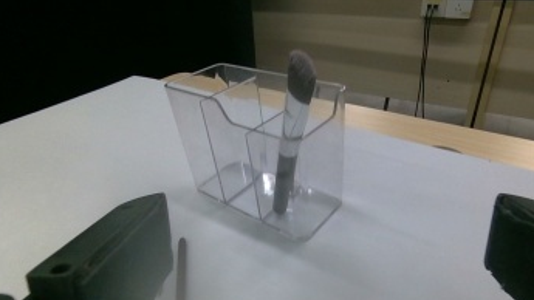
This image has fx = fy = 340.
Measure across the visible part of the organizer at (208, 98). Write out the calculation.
True size ~ 11.9 cm
Opposite edges: (252, 217), (255, 70)
Apparent size = sqrt((255 - 252)**2 + (217 - 70)**2) = 147 px
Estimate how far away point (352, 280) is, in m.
0.219
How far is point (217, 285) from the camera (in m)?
0.224
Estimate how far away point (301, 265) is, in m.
0.233
